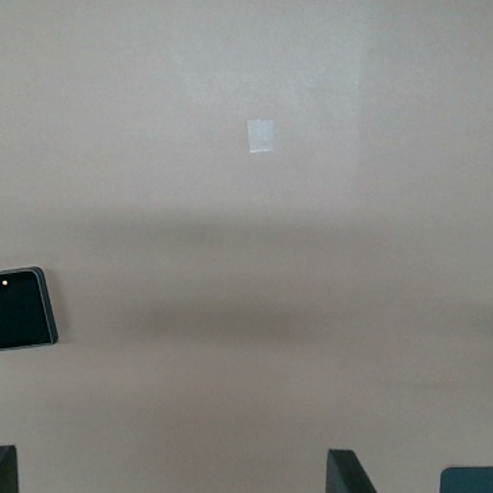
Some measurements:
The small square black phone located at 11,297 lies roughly 423 mm from the fingertips.
